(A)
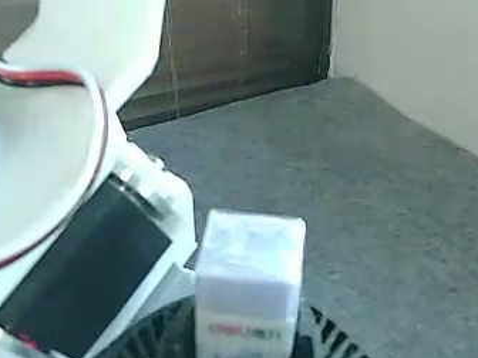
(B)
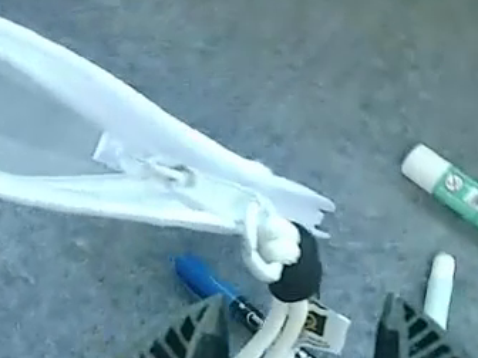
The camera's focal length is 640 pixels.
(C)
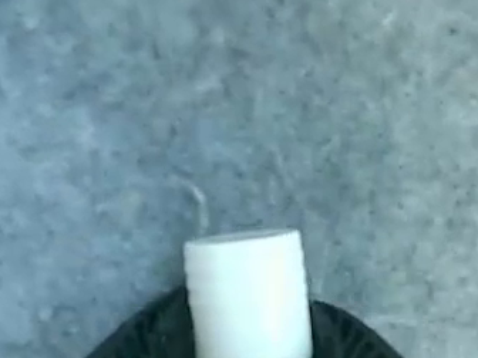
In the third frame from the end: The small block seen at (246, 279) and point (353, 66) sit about 27 inches from each other.
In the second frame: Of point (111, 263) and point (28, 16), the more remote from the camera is point (28, 16).
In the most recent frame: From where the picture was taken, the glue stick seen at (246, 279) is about 5 inches away.
